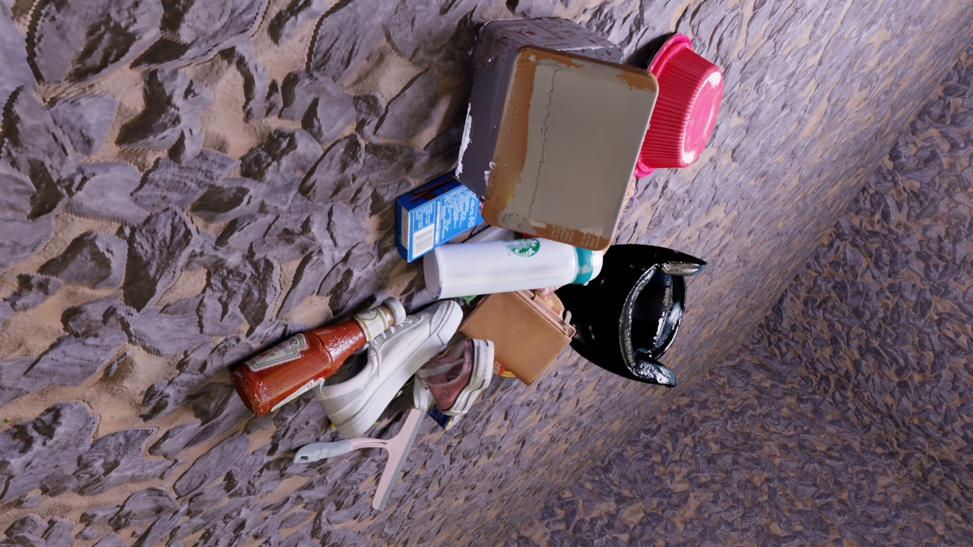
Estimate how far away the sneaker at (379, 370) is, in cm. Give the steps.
Edge pixels: (328, 419), (460, 306)
Real size across the line of sight ~ 22.2 cm
Apparent size = sqrt((460 - 328)**2 + (419 - 306)**2) = 174 px
Focal length ~ 700 px
Distance from the camera = focal length * real size / apparent size = 700 * 22.2 / 174 = 89.3 cm
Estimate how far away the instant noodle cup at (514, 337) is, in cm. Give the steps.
Edge pixels: (494, 370), (563, 306)
Real size across the line of sight ~ 14.4 cm
Apparent size = sqrt((563 - 494)**2 + (370 - 306)**2) = 94 px
Distance from the camera = focal length * real size / apparent size = 700 * 14.4 / 94 = 107.2 cm
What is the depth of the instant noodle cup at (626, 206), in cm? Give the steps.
Edge pixels: (522, 238), (636, 176)
Real size across the line of sight ~ 18.5 cm
Apparent size = sqrt((636 - 522)**2 + (238 - 176)**2) = 130 px
Distance from the camera = focal length * real size / apparent size = 700 * 18.5 / 130 = 99.6 cm
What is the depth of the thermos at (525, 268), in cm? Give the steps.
Edge pixels: (423, 273), (604, 254)
Real size across the line of sight ~ 22.6 cm
Apparent size = sqrt((604 - 423)**2 + (273 - 254)**2) = 182 px
Distance from the camera = focal length * real size / apparent size = 700 * 22.6 / 182 = 86.9 cm
